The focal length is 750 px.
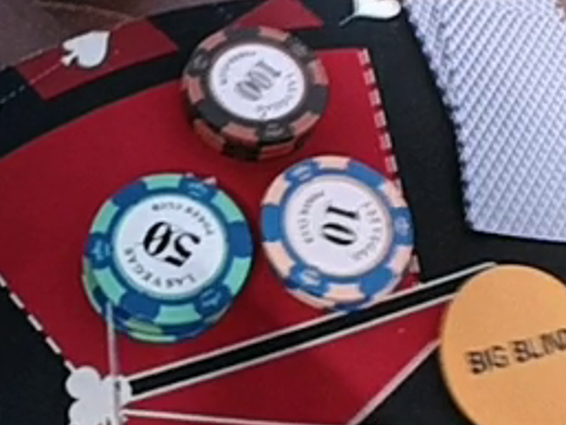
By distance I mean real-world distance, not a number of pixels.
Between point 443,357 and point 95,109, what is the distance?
0.384ft

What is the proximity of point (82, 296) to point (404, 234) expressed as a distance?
0.276 feet

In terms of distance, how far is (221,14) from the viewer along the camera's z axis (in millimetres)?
229

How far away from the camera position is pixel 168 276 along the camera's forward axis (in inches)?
6.99

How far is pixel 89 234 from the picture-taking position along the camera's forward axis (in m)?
0.179

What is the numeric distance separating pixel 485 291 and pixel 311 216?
52mm

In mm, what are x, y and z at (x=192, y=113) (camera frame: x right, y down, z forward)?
(-24, -27, 202)

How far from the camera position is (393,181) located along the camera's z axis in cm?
21.2

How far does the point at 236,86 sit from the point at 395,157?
5.0cm

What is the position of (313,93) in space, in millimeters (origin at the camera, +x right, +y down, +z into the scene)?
(9, -33, 208)

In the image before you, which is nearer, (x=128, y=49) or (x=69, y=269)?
(x=69, y=269)

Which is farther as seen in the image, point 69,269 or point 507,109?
point 507,109

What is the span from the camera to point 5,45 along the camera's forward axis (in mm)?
214

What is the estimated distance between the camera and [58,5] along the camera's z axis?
0.224 metres

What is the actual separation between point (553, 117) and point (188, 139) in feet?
0.385

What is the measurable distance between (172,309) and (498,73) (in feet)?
0.431

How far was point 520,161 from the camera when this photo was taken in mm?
221

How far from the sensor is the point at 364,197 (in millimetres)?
196

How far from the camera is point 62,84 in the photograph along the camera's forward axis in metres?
0.208

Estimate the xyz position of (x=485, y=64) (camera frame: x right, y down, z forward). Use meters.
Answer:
(0.066, -0.047, 0.234)
